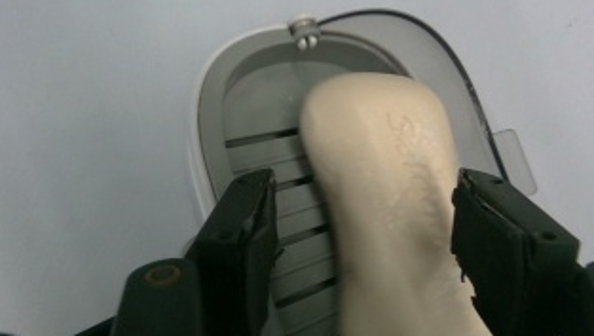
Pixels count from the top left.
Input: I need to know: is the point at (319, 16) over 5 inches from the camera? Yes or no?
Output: Yes
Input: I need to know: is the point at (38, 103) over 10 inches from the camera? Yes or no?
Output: No
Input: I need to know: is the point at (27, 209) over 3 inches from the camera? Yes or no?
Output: Yes
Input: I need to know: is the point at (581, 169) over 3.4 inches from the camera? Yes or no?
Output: Yes
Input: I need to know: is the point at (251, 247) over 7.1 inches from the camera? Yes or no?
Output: No
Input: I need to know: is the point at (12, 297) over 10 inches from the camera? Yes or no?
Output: No
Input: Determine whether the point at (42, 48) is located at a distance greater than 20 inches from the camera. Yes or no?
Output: No
